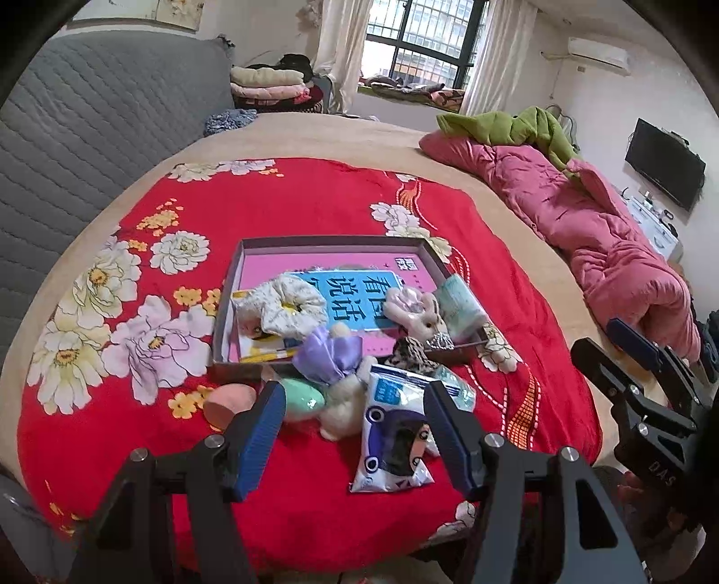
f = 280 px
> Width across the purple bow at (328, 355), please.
about 52 mm
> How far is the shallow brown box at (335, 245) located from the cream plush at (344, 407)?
about 273 mm
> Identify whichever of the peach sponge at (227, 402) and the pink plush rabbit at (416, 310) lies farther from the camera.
the pink plush rabbit
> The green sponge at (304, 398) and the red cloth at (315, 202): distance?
about 433 mm
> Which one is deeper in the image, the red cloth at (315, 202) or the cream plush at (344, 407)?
the red cloth
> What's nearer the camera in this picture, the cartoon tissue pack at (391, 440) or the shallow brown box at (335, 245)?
the cartoon tissue pack
